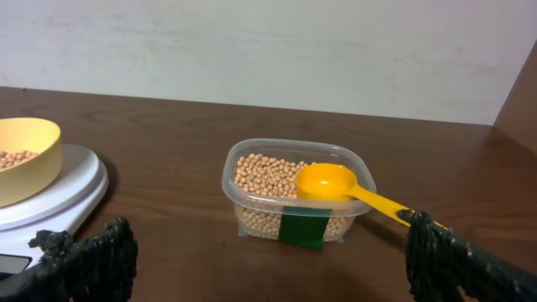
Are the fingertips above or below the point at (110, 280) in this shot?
The fingertips appear above the point at (110, 280) in the shot.
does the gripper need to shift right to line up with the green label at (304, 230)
Yep.
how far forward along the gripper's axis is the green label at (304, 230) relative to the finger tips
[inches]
The gripper's remaining advance to be level with the green label at (304, 230) is 5.9 inches.
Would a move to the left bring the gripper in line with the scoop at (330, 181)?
Nope.
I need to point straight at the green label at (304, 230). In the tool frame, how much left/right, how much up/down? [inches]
The sideways and vertical offset from the gripper's axis to the green label at (304, 230) is 1.5 inches right and 4.8 inches down.
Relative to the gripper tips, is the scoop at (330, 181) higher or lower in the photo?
The scoop at (330, 181) is higher in the photo.
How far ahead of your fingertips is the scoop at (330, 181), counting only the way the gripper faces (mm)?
The remaining forward travel before the fingers are even with the scoop at (330, 181) is 202 millimetres.
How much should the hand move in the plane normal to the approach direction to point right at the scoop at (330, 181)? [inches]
The sideways and vertical offset from the gripper's axis to the scoop at (330, 181) is 2.9 inches right and 3.7 inches down.
